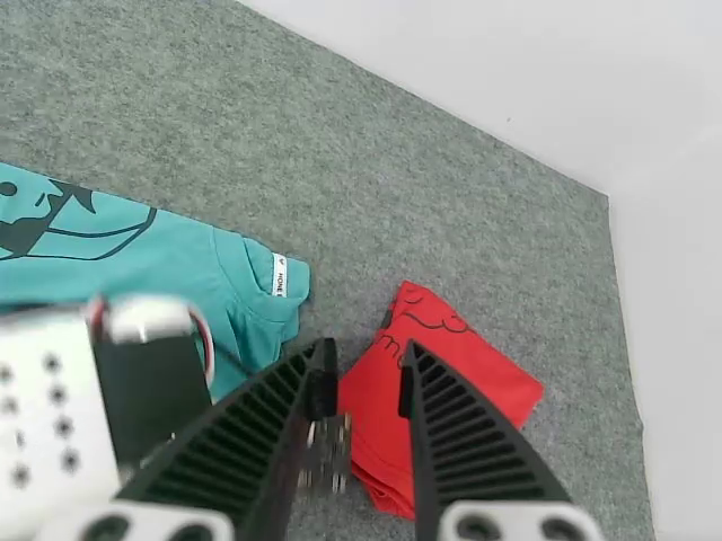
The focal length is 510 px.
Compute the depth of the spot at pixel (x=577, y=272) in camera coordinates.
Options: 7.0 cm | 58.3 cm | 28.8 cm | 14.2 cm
58.3 cm
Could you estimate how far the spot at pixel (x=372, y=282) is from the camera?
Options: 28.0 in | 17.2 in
17.2 in
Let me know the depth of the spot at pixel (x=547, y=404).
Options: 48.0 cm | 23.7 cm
48.0 cm
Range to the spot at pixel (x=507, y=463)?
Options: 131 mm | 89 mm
89 mm
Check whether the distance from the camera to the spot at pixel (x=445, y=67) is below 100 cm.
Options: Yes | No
Yes
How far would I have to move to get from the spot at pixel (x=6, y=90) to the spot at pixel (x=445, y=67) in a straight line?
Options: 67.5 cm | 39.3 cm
39.3 cm
